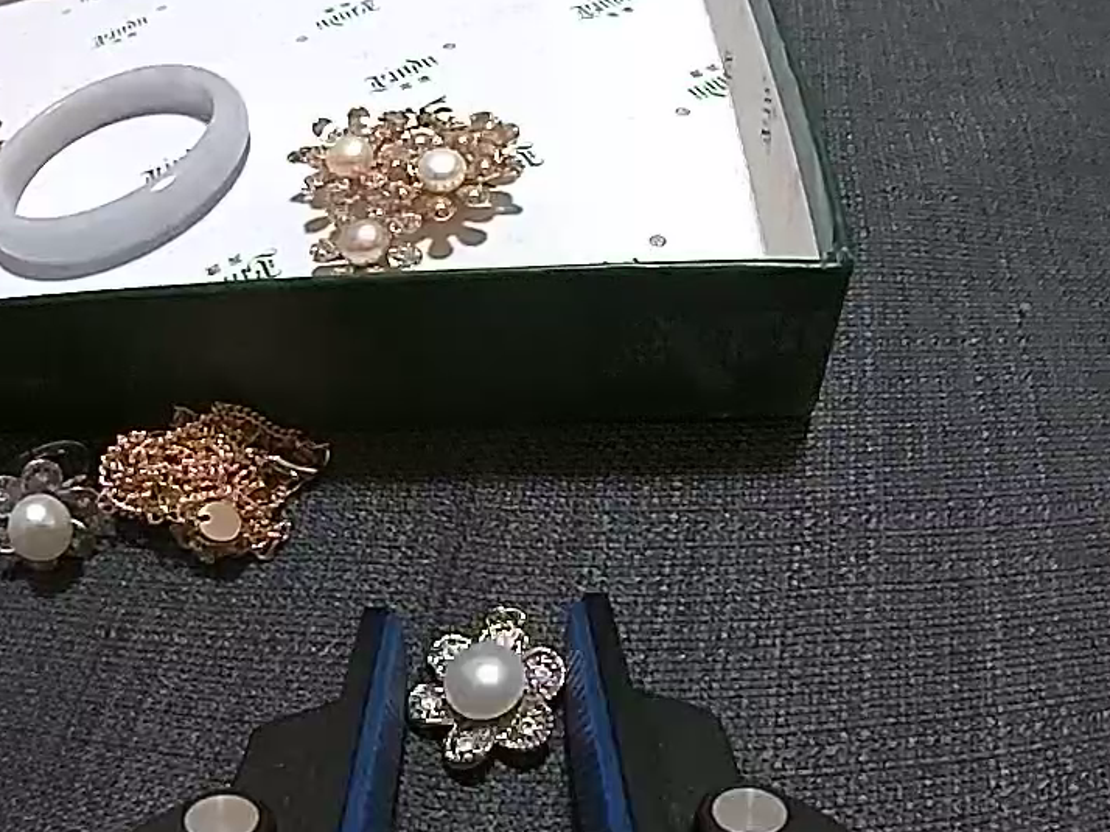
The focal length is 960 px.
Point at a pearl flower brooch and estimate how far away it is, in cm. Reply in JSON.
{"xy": [493, 692], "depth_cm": 11.8}
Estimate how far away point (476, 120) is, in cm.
20.2
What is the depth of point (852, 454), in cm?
14.3
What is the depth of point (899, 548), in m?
0.132
